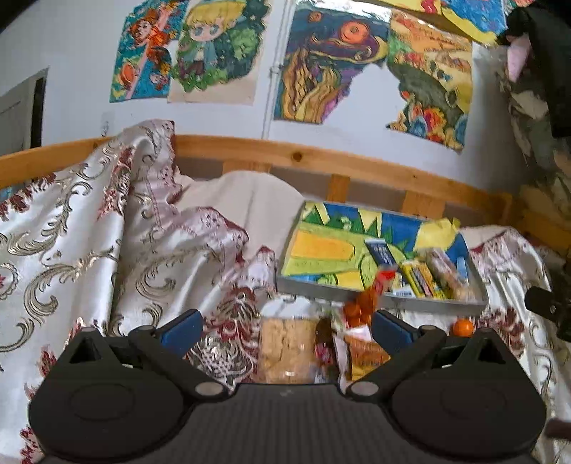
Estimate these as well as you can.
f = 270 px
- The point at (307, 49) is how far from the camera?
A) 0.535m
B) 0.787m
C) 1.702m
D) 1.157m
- A)
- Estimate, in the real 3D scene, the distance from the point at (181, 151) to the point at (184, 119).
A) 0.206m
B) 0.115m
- B)
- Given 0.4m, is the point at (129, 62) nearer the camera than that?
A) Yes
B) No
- B)
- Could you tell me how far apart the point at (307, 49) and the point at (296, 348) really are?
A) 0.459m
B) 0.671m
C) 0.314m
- B)
